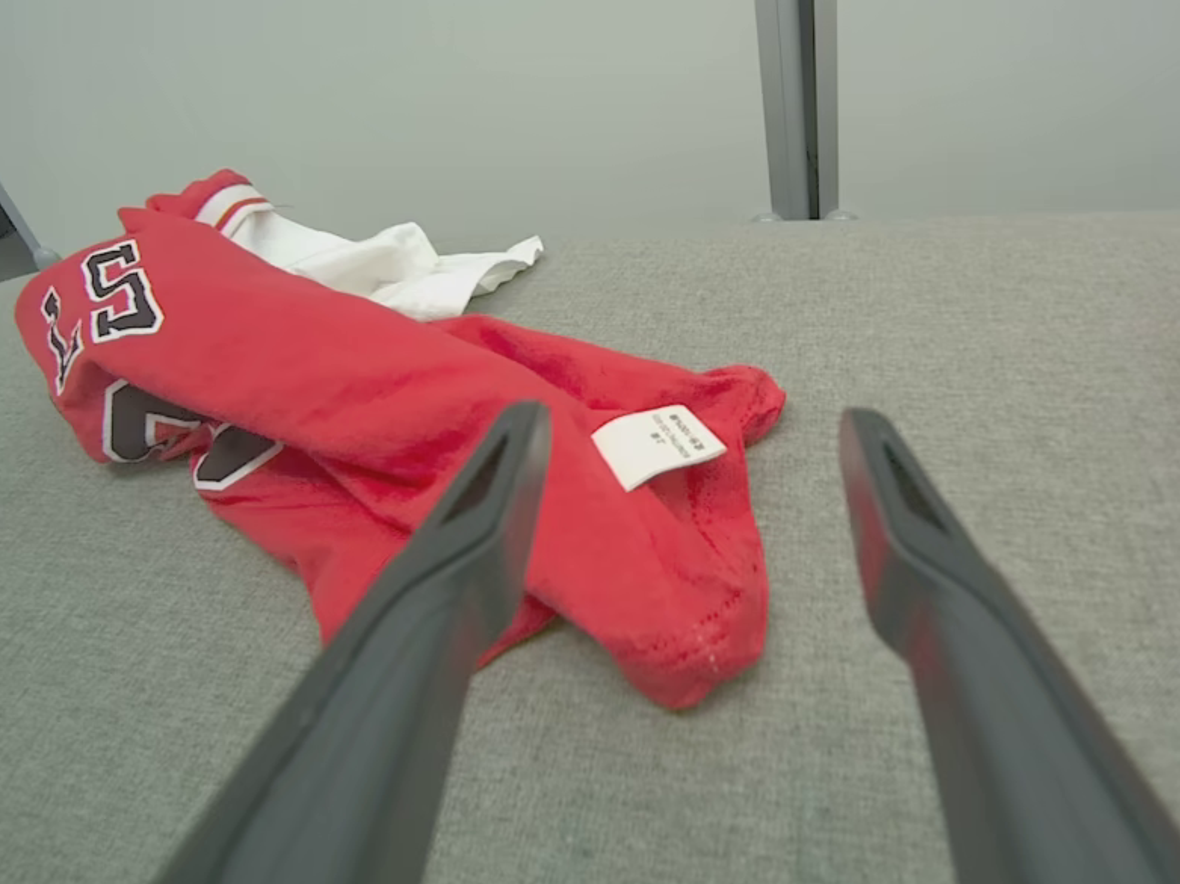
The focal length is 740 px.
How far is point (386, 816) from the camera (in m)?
0.059
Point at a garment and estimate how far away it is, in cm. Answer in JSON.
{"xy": [325, 401], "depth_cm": 22.2}
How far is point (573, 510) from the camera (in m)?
0.181
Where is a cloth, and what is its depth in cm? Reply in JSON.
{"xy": [386, 269], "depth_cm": 35.2}
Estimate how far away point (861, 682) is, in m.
0.170
